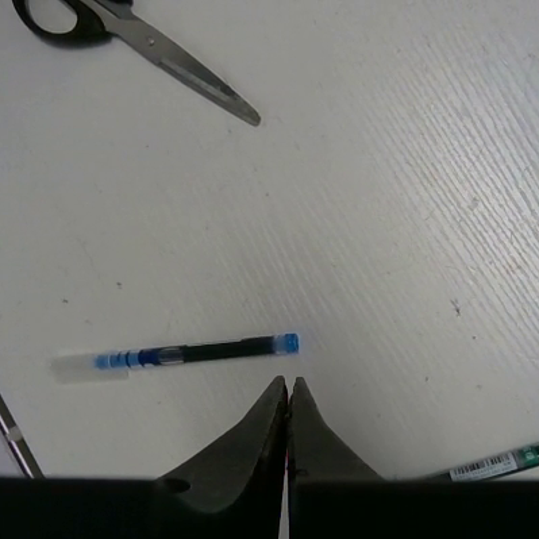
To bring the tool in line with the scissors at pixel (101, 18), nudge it left.
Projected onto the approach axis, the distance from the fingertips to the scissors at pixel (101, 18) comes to 22 cm.
